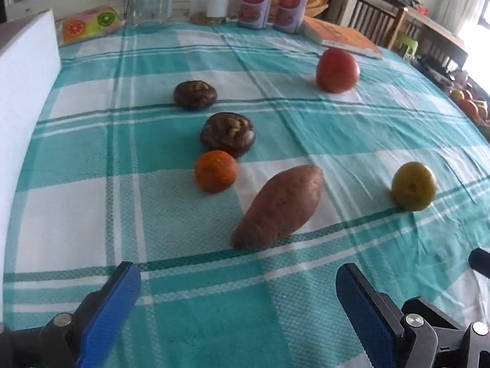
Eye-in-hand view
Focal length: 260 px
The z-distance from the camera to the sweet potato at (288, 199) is 16.8cm.
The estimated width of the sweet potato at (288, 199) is 3.6cm.
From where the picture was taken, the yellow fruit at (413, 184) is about 20.4cm away.
